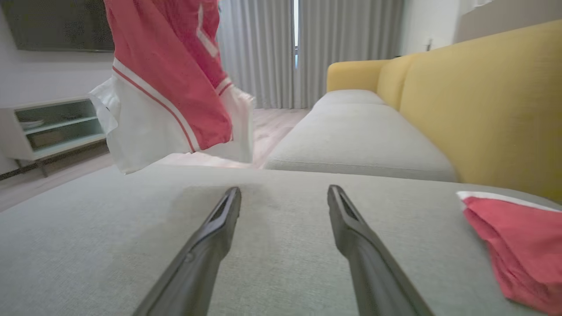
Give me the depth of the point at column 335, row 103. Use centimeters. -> Roughly 159.1 cm.
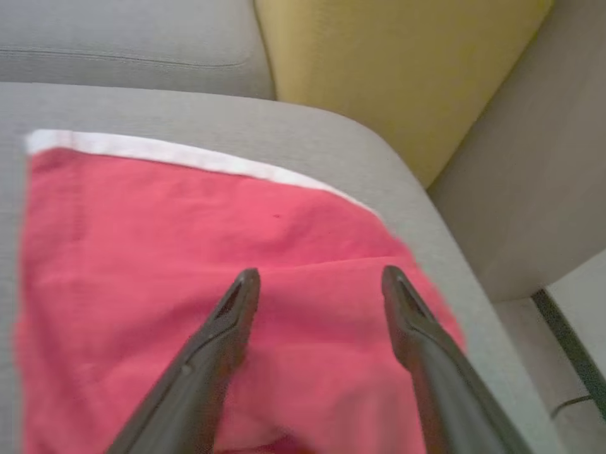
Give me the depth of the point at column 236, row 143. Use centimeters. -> Roughly 26.7 cm.
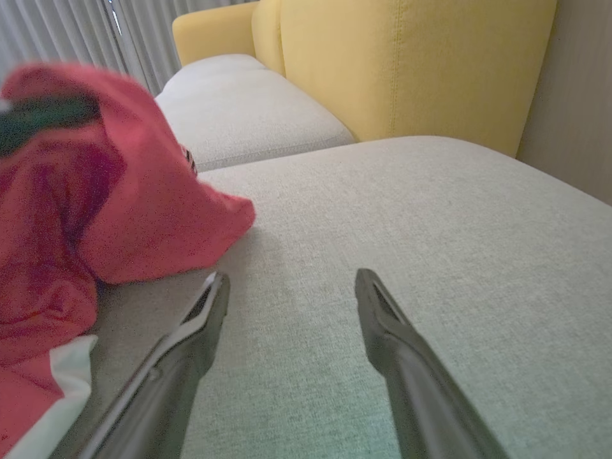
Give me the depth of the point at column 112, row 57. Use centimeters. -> Roughly 301.0 cm.
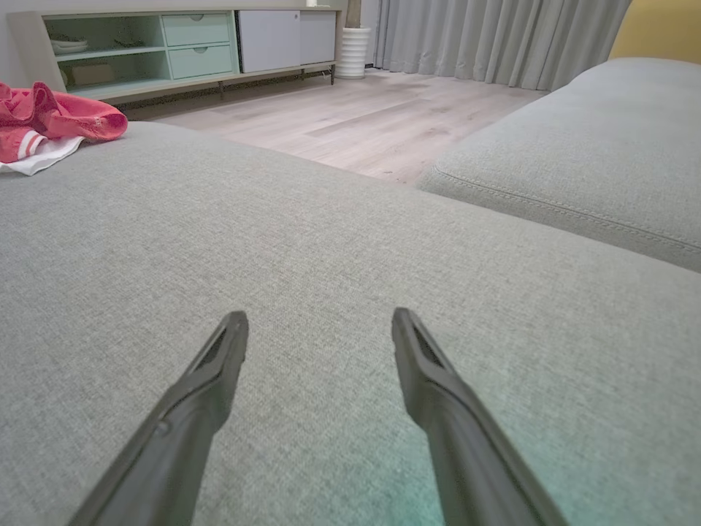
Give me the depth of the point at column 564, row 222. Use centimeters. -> Roughly 41.2 cm.
